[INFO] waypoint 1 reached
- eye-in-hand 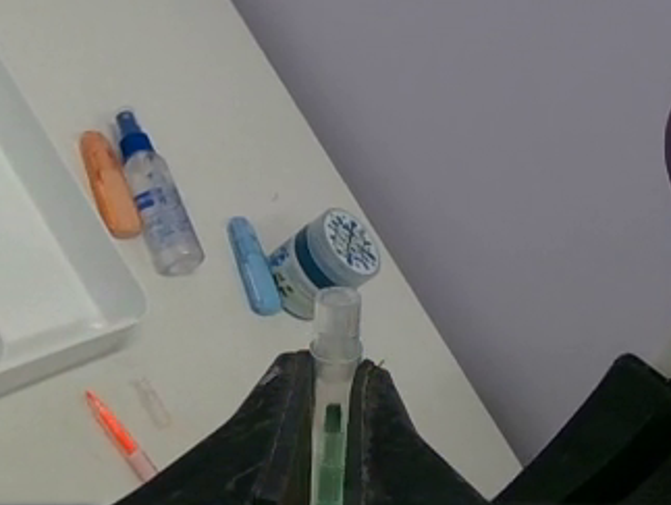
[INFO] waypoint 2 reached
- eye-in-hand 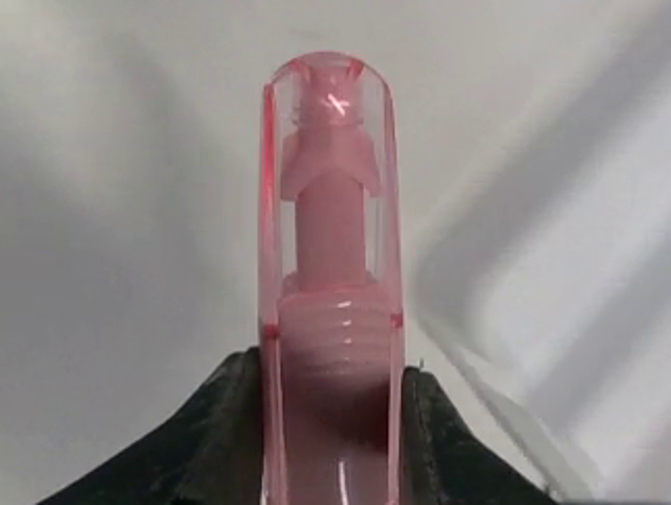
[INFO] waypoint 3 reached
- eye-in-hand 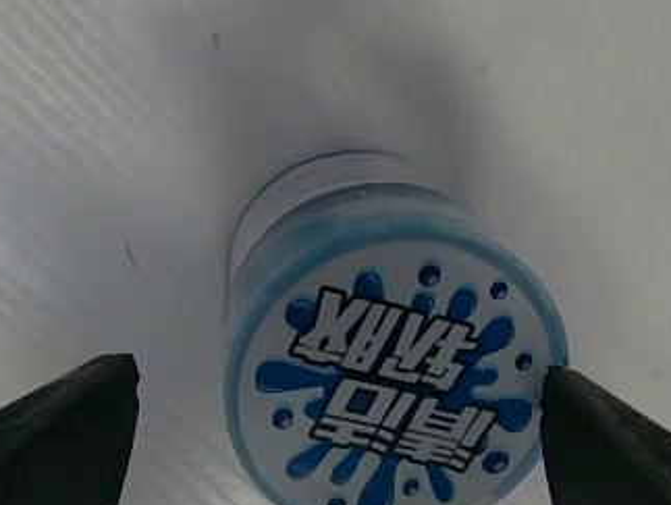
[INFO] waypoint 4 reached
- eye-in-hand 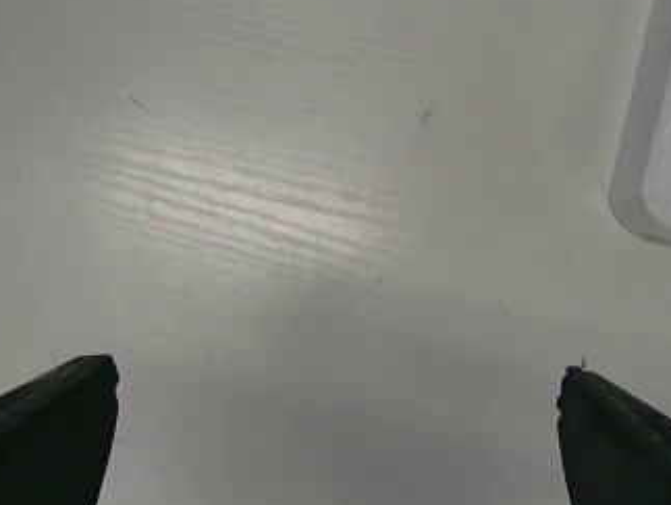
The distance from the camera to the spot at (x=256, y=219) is 33.2 cm.
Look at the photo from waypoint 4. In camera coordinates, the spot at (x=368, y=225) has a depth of 33.3 cm.
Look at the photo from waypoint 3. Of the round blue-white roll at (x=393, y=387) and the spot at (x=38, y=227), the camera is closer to the round blue-white roll at (x=393, y=387).
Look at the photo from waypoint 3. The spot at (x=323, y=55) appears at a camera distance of 19.5 cm.
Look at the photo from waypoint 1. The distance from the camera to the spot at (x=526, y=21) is 75.5 cm.
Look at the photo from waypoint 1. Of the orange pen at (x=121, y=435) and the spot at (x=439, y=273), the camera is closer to the orange pen at (x=121, y=435).
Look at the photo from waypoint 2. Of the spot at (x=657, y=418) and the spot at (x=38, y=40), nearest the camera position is the spot at (x=38, y=40).
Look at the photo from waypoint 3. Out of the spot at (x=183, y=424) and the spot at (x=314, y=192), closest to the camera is the spot at (x=314, y=192).
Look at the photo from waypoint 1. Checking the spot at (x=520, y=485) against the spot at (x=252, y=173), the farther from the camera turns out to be the spot at (x=252, y=173).
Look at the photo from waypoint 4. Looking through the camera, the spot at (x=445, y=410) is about 33.2 cm away.
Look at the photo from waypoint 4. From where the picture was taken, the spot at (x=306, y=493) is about 32.9 cm away.
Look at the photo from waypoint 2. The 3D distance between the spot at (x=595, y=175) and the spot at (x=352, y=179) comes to 20.0 cm.
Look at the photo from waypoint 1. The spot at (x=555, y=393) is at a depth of 79.7 cm.
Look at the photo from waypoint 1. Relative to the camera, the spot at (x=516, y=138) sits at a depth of 77.7 cm.
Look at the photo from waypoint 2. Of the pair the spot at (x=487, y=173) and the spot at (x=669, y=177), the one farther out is the spot at (x=669, y=177).
